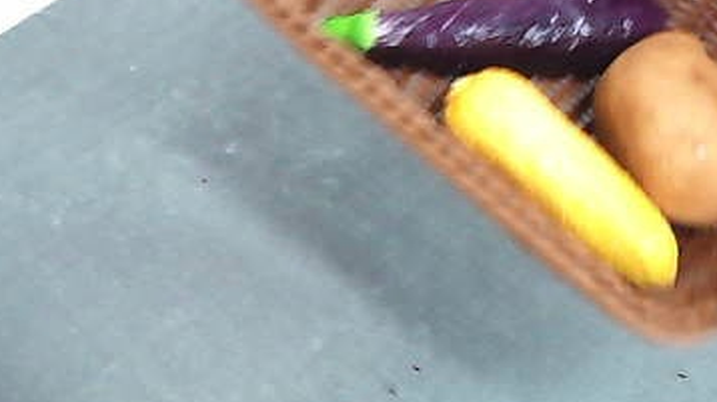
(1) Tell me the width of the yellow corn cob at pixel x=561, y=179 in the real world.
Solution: about 3.8 centimeters
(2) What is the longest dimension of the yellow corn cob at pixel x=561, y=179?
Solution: about 13.3 centimeters
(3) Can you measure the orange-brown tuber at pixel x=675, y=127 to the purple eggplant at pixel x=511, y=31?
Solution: about 9.5 centimeters
